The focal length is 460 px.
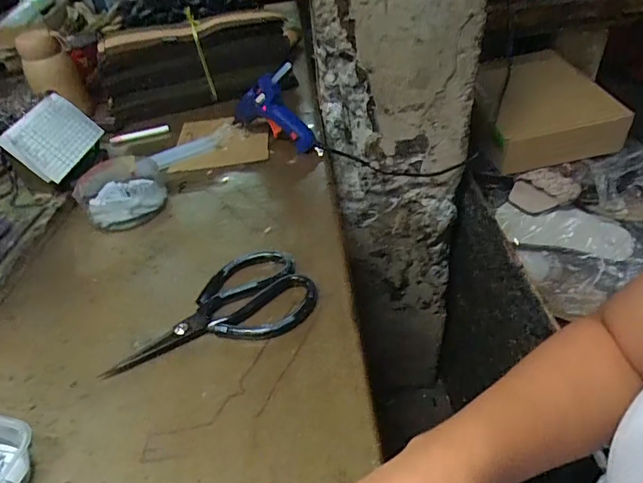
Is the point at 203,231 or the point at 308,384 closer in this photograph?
the point at 308,384

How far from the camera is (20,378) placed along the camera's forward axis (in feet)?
1.26

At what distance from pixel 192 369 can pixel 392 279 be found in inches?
20.80

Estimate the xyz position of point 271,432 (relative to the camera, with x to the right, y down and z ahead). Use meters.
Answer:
(-0.036, 0.138, 0.330)

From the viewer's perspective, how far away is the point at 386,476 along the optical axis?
0.24m

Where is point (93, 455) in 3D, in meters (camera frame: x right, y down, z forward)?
(-0.164, 0.154, 0.330)

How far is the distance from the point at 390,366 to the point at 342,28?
70.2cm

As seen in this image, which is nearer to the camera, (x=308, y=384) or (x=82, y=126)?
(x=308, y=384)

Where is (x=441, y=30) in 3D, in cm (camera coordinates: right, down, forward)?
(14.3, -25.1, 54.3)

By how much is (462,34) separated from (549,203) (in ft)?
1.18

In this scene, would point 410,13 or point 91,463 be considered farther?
point 410,13

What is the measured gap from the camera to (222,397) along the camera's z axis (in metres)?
0.35

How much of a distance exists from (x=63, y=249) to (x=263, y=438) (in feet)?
1.12

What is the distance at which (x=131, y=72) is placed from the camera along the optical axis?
0.71 metres

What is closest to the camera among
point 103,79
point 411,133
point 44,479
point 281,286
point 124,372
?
point 44,479

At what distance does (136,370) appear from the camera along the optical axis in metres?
0.38

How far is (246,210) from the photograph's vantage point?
1.747 feet

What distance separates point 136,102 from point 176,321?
482 mm

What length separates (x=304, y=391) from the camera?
1.154 ft

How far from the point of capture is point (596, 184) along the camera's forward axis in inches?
29.19

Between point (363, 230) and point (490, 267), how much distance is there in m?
0.20

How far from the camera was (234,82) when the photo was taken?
76.7cm

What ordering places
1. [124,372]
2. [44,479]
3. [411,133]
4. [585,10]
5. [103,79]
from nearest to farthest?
[44,479], [124,372], [411,133], [103,79], [585,10]
